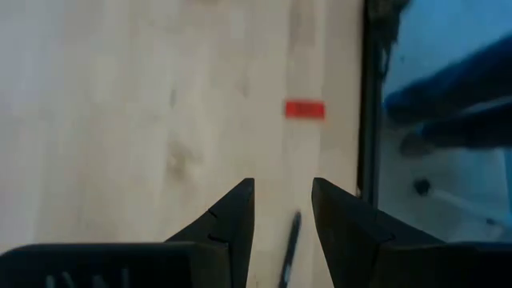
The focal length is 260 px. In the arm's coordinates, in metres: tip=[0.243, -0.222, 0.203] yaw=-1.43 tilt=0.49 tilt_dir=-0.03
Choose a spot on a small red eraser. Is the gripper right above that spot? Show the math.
Small red eraser: pixel (305, 110)
Going straight down, the gripper lands at: (252, 184)
Offset right in the image ≈ 0.066 m
Offset up in the image ≈ 0.092 m
Image right, in the arm's axes = (cos(yaw), sin(yaw)) = (cos(-1.43), sin(-1.43)) = (0.140, -0.990)
Image up, in the arm's axes = (-sin(yaw), cos(yaw)) = (0.990, 0.140)
Move = offset right × image right + offset up × image up = 0.066 × (0.140, -0.990) + 0.092 × (0.990, 0.140) = (0.100, -0.052) m
New position = tip + move = (0.243, -0.222) + (0.100, -0.052) = (0.343, -0.274) m
Length of the move = √(0.100² + (-0.052)²) = 0.113 m
Lined up (within 0.02 m)? 0.113 ≥ 0.02, so no
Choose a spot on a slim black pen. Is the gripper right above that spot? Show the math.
Slim black pen: pixel (290, 252)
Going straight down, the gripper lands at: (252, 184)
Offset right in the image ≈ 0.045 m
Offset up in the image ≈ -0.081 m
Image right, in the arm's axes = (cos(yaw), sin(yaw)) = (cos(-1.43), sin(-1.43)) = (0.140, -0.990)
Image up, in the arm's axes = (-sin(yaw), cos(yaw)) = (0.990, 0.140)
Move = offset right × image right + offset up × image up = 0.045 × (0.140, -0.990) + (-0.081) × (0.990, 0.140) = (-0.074, -0.056) m
New position = tip + move = (0.243, -0.222) + (-0.074, -0.056) = (0.169, -0.278) m
Length of the move = √((-0.074)² + (-0.056)²) = 0.093 m
Lined up (within 0.02 m)? 0.093 ≥ 0.02, so no
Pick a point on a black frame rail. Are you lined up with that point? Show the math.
Black frame rail: pixel (370, 120)
Going straight down, the gripper lands at: (252, 184)
Offset right in the image ≈ 0.149 m
Offset up in the image ≈ 0.080 m
Image right, in the arm's axes = (cos(yaw), sin(yaw)) = (cos(-1.43), sin(-1.43)) = (0.140, -0.990)
Image up, in the arm's axes = (-sin(yaw), cos(yaw)) = (0.990, 0.140)
Move = offset right × image right + offset up × image up = 0.149 × (0.140, -0.990) + 0.080 × (0.990, 0.140) = (0.100, -0.136) m
New position = tip + move = (0.243, -0.222) + (0.100, -0.136) = (0.343, -0.358) m
Length of the move = √(0.100² + (-0.136)²) = 0.169 m
Lined up (within 0.02 m)? 0.169 ≥ 0.02, so no
